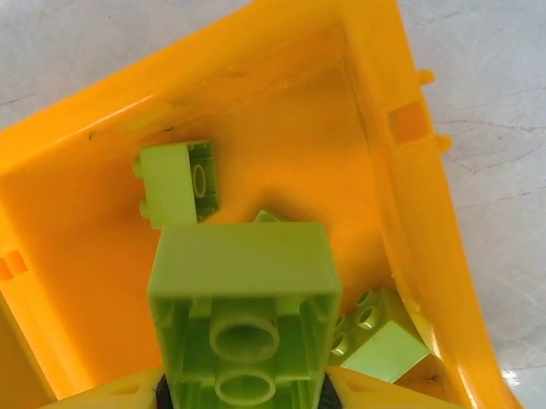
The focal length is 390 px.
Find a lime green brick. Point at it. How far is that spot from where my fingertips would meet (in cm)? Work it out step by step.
Where the fingertips would meet: pixel (243, 387), depth ≈ 9.3 cm
Lime green brick: pixel (377, 342), depth ≈ 14.3 cm
Ahead = object depth − fingertip depth = 14.3 − 9.3 = 5.0 cm
Right of the fingertips ≈ 5.0 cm
Down from the fingertips ≈ 0.3 cm
Total distance = √(ahead² + right² + down²) = √(5.0² + 5.0² + 0.3²) = 7.1 cm
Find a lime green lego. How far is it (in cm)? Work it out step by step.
Pixel: (245, 296)
Edges: (159, 341), (330, 341)
Apparent size = 330 − 159 = 171 px
Real size ≈ 3.2 cm
Depth = focal length × real size ÷ apparent size = 390 × 3.2 ÷ 171 = 7.3 cm
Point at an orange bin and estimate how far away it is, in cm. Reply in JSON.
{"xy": [302, 89], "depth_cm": 15.1}
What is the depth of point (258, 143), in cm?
16.2
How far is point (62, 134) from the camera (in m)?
0.10
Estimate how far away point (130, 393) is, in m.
0.08
